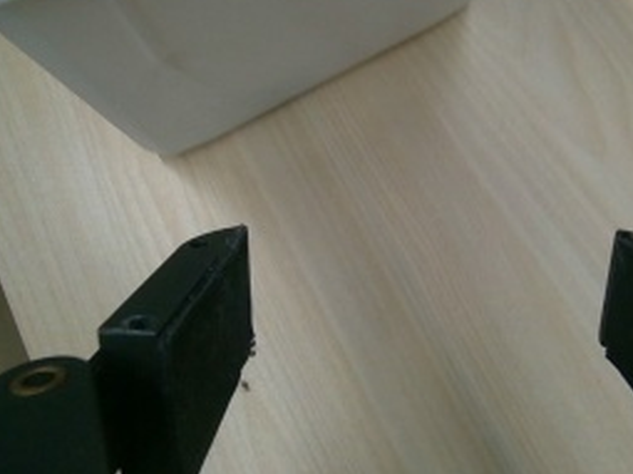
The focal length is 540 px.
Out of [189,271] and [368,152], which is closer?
[189,271]

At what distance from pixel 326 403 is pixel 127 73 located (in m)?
0.13

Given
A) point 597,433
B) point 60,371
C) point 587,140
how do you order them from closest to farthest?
point 60,371 → point 597,433 → point 587,140

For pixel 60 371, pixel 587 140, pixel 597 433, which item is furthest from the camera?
pixel 587 140

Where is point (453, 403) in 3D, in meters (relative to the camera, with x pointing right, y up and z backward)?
(0.052, -0.063, -0.202)

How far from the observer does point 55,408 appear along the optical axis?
0.205 ft

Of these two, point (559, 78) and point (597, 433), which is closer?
point (597, 433)

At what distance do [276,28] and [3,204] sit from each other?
0.14 m

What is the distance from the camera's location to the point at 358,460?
20.1 cm

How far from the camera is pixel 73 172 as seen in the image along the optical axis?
0.23m

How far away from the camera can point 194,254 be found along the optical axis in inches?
3.61

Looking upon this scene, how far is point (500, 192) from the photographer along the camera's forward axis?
21.6cm

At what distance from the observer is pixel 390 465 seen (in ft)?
0.65

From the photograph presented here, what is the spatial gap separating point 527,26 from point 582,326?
0.13 metres

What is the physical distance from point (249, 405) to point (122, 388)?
145mm

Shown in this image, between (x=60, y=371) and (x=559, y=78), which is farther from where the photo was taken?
(x=559, y=78)

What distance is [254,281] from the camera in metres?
0.22

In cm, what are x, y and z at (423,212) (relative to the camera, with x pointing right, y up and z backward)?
(4.4, 1.0, -21.8)

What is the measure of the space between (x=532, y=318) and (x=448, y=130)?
3.35 inches

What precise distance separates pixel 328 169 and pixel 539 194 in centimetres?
8.8

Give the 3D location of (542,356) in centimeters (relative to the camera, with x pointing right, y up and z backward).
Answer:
(8.8, -4.6, -20.2)

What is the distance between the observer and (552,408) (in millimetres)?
198

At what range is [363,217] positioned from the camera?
0.22m
